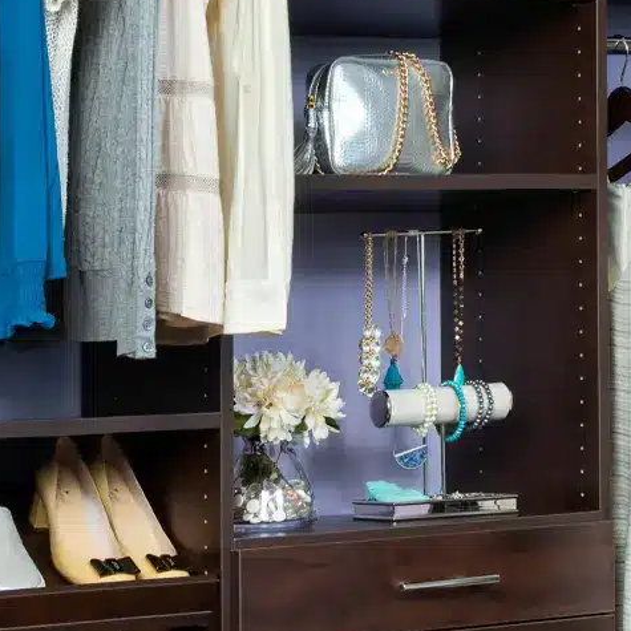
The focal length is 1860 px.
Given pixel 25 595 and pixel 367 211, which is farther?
pixel 367 211

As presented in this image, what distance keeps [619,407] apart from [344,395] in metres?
0.46

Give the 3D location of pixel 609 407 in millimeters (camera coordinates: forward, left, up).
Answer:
(2722, -430, -134)

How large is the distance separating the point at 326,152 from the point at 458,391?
1.35 ft

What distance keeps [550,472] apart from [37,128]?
1023mm

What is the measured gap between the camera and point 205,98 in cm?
232

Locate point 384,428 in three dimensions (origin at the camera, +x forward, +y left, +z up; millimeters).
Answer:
(2987, -111, -181)

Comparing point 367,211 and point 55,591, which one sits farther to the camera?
point 367,211

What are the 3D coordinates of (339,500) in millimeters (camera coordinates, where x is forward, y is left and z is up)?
(2989, -38, -297)

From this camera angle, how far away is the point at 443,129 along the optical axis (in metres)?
2.71

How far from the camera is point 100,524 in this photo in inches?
97.7

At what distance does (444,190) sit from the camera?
270cm

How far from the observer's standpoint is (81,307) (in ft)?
7.60

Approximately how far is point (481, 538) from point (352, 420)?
0.49m

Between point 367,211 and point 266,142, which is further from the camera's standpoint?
point 367,211

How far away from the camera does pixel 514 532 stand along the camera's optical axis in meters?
2.59

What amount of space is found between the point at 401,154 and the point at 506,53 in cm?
33

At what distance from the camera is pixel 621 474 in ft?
9.17

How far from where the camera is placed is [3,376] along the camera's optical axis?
9.02ft

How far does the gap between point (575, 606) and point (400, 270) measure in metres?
0.67

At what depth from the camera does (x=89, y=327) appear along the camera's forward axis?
2309 mm
